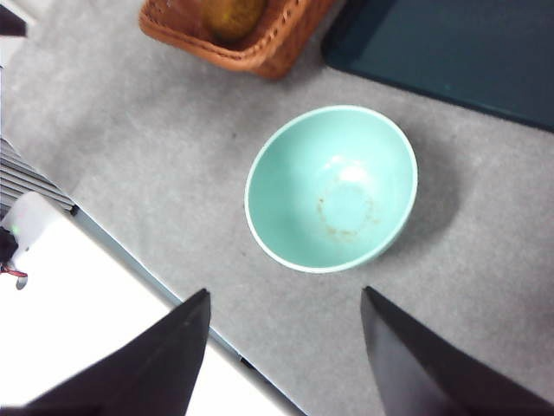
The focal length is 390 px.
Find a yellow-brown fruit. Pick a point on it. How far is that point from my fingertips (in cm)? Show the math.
Where the fingertips would meet: at (286, 300), depth ≈ 12.3 cm
Yellow-brown fruit: at (232, 16), depth ≈ 38.9 cm
Forward = object depth − fingertip depth = 38.9 − 12.3 = 26.6 cm
Right of the fingertips ≈ -5.2 cm
Down from the fingertips ≈ -21.9 cm
Total distance = √(forward² + right² + down²) = √(26.6² + (-5.2)² + (-21.9)²) = 34.8 cm
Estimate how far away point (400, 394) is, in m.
0.091
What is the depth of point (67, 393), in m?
0.070
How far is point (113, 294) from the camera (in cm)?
37.5
